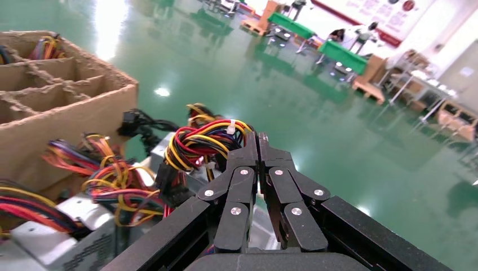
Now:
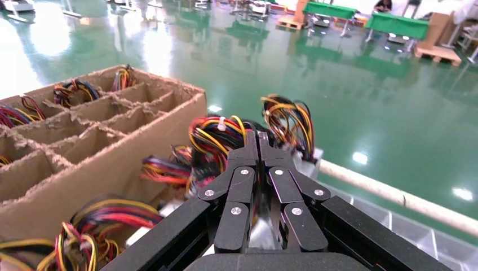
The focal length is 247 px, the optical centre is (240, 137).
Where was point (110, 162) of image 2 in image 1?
[6, 140]
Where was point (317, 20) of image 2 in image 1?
[279, 31]
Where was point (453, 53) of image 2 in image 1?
[380, 93]
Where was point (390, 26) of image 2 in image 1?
[338, 56]
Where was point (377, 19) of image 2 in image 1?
[329, 46]
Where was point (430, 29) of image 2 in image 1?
[367, 67]
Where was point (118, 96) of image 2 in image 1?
[36, 66]
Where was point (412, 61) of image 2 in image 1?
[349, 91]
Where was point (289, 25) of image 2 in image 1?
[252, 28]
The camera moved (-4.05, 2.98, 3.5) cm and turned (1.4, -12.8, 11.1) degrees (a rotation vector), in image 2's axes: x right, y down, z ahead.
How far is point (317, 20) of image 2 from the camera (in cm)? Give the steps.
Same point in image 1: (279, 31)
Lens distortion: small
Without the rotation = (279, 31) rotated by (-1.4, 12.8, -11.1) degrees = (315, 21)
Parallax in x = 315 - 317 = -2 px, too small to triangulate
Depth by eye ~ 654.3 cm
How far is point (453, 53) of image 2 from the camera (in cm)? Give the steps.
Same point in image 1: (380, 93)
Lens distortion: small
Without the rotation = (380, 93) rotated by (-1.4, 12.8, -11.1) degrees = (450, 56)
Parallax in x = 450 - 453 = -3 px, too small to triangulate
Depth by eye ~ 533.1 cm
